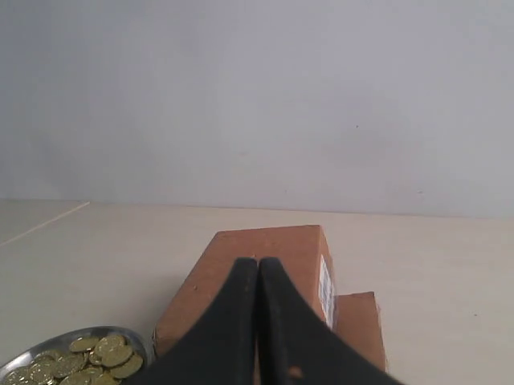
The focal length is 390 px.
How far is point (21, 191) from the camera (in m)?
1.270
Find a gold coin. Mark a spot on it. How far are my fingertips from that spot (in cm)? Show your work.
Where the fingertips would meet: pixel (253, 281), depth ≈ 12.0 cm
Gold coin: pixel (84, 344), depth ≈ 49.0 cm
Forward = object depth − fingertip depth = 49.0 − 12.0 = 37.0 cm
Right of the fingertips ≈ -20.9 cm
Down from the fingertips ≈ 17.4 cm
Straight-line distance = √(forward² + right² + down²) = √(37.0² + (-20.9)² + 17.4²) = 45.9 cm
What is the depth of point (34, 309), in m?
0.618
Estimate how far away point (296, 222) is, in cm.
76.1
